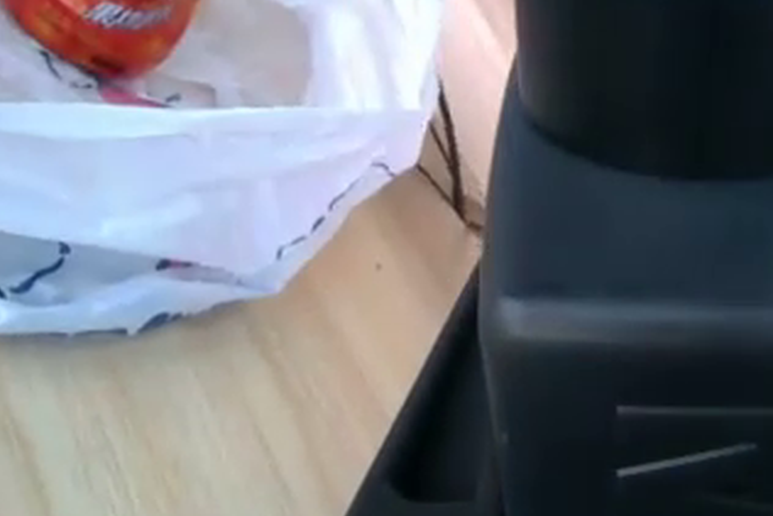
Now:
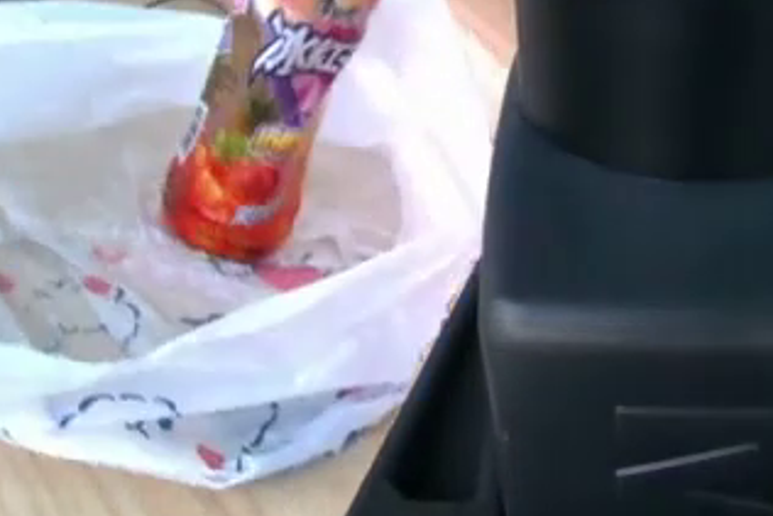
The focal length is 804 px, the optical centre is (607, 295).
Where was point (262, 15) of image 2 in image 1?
out of view
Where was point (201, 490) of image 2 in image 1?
out of view
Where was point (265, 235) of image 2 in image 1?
[128, 49]
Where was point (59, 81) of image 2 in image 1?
out of view
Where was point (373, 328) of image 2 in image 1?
[232, 195]
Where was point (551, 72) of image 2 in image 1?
on the gripper
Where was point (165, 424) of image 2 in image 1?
out of view
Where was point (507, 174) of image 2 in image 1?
on the gripper
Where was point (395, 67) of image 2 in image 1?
out of view
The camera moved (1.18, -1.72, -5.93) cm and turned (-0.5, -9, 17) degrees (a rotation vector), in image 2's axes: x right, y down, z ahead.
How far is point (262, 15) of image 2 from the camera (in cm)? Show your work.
Match in image 1: out of view, so can't triangulate
Depth: about 33.8 cm
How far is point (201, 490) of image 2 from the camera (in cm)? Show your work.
Match in image 1: out of view, so can't triangulate
Depth: about 28.2 cm
